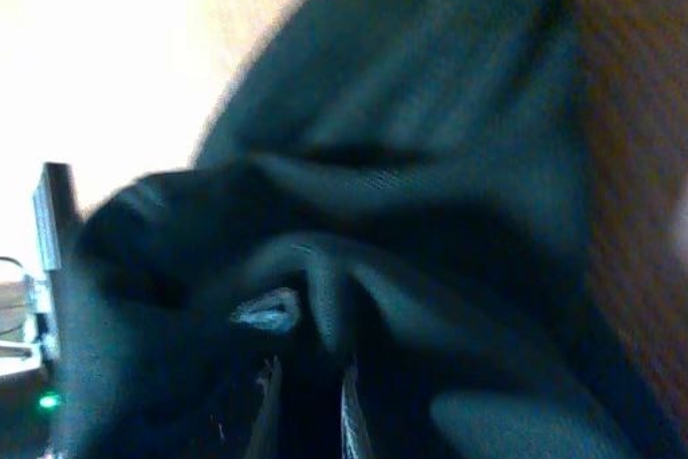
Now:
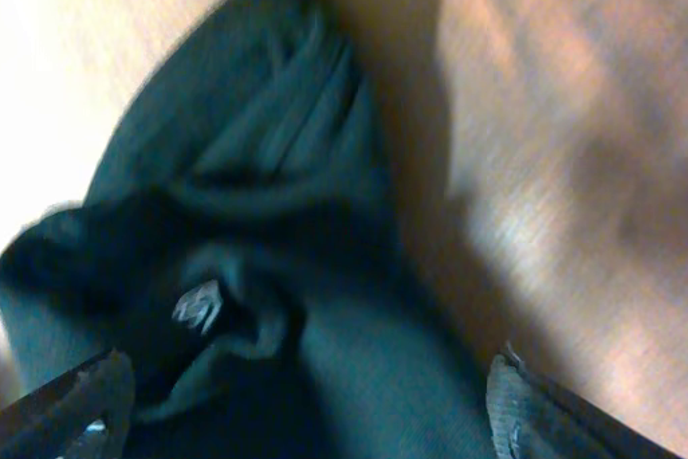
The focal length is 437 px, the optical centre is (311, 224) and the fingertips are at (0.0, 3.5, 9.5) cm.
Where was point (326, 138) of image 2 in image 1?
[491, 104]
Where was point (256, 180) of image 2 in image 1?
[380, 160]
